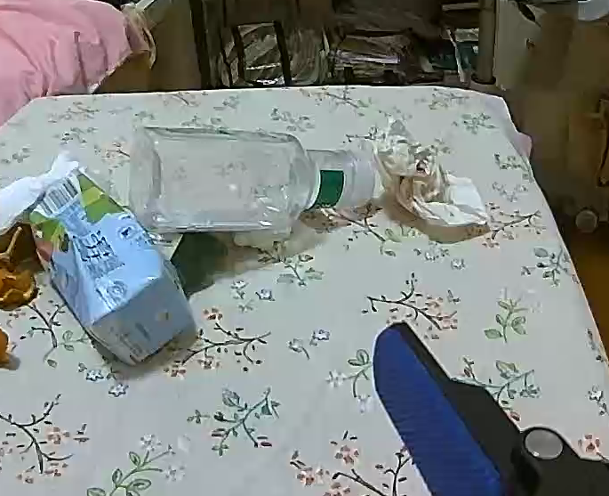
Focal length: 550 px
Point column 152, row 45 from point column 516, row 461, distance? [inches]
41 inches
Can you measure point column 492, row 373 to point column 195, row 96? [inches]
16 inches
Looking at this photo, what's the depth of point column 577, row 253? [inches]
40 inches
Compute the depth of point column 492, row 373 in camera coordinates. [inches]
10 inches
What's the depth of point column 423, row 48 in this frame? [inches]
62 inches
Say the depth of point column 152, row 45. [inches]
38 inches
